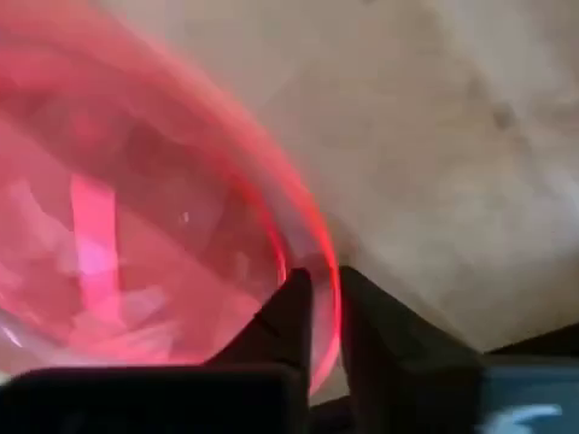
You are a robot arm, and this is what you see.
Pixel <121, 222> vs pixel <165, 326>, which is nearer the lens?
pixel <121, 222>
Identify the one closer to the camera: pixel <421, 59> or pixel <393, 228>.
pixel <421, 59>
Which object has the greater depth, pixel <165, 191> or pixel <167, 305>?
pixel <167, 305>
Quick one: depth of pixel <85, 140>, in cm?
9.5 centimeters
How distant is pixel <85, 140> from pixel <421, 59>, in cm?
7.9 centimeters
